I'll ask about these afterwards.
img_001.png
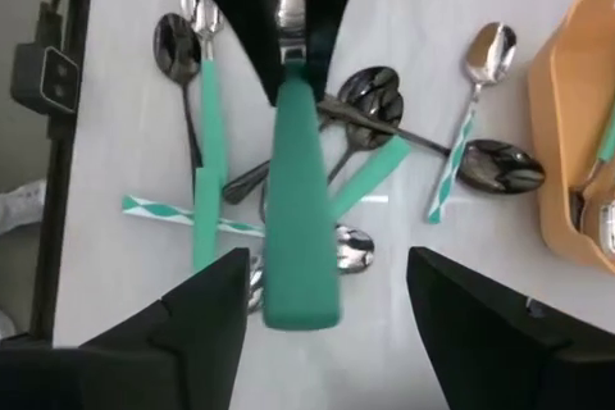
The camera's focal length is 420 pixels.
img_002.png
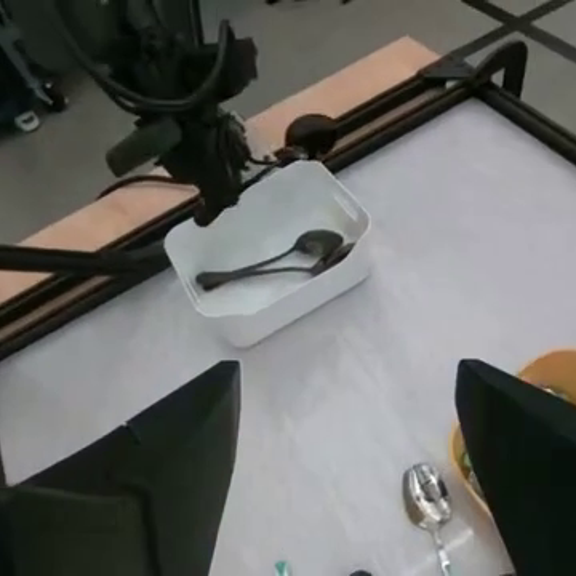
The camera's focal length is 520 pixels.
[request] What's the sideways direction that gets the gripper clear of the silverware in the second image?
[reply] left
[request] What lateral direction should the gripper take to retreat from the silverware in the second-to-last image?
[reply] right
